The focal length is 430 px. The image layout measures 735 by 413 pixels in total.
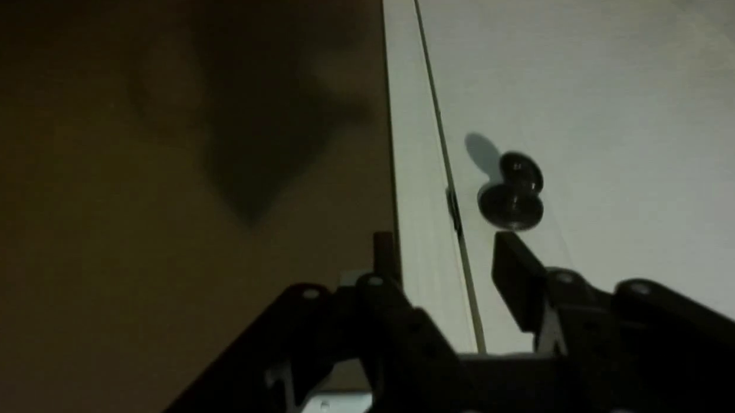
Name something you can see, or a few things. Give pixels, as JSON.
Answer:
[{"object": "switch", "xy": [336, 405]}]

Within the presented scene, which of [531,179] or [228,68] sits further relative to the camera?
[228,68]

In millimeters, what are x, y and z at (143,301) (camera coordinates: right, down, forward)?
(-209, 89, 404)

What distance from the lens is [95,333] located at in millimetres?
387

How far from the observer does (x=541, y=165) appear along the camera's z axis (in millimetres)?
492

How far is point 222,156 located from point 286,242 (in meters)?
0.144

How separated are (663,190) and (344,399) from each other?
0.403m

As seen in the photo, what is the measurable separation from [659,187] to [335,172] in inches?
14.07

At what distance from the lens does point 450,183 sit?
0.475 m

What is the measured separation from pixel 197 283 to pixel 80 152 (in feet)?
0.793

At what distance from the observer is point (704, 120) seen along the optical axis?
53.5cm

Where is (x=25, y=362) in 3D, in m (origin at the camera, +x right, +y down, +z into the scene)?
(-0.294, 0.135, 0.372)

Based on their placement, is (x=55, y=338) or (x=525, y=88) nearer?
(x=55, y=338)

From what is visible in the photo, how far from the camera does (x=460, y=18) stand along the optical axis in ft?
2.115

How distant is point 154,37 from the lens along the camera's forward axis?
629mm

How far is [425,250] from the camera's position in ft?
1.395

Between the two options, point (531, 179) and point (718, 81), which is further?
point (718, 81)

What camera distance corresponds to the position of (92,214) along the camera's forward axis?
0.462 m
